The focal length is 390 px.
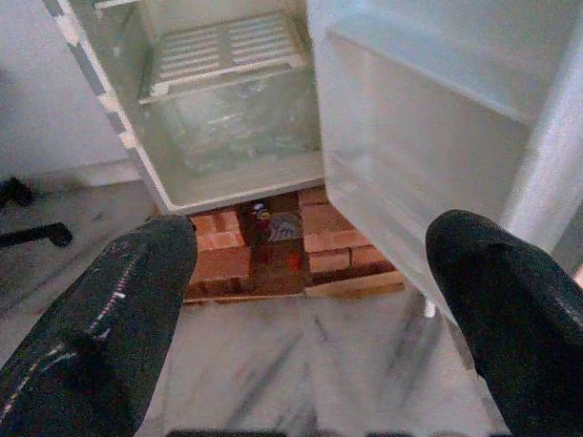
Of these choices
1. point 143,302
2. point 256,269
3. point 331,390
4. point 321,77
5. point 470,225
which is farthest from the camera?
point 256,269

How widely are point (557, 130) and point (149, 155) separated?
679 mm

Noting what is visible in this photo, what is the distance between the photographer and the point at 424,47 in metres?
0.403

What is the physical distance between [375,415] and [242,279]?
0.413m

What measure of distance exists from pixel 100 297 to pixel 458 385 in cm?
86.1

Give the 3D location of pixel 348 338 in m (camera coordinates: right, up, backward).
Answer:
(0.128, -0.268, -0.869)

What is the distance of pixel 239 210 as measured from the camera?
947mm

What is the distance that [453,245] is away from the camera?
9.0 cm

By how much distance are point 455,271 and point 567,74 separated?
10.40 inches

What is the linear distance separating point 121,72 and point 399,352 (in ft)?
2.558

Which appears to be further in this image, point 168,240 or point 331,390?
point 331,390

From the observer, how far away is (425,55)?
1.292 ft

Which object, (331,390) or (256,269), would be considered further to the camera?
(256,269)

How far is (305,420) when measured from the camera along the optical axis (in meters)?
0.772

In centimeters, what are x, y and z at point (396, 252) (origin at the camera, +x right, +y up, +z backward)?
(17.1, -5.5, -63.2)

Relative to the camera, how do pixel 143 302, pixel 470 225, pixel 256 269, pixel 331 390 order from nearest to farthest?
pixel 143 302 → pixel 470 225 → pixel 331 390 → pixel 256 269

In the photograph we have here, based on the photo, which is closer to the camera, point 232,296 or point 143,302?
point 143,302

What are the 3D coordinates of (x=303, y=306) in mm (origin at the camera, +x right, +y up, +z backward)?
(29, -211, -931)

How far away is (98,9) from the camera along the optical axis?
626 mm

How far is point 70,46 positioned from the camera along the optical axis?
1.819 ft

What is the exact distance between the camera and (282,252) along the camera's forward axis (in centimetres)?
102.7

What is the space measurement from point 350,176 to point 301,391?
0.462 m

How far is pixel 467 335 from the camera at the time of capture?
85mm
